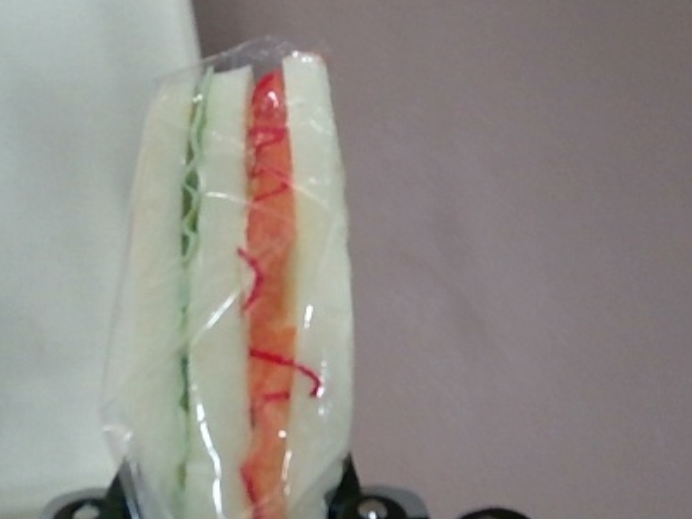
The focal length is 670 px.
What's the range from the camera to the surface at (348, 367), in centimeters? 13.7 centimeters
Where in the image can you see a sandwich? (239, 360)
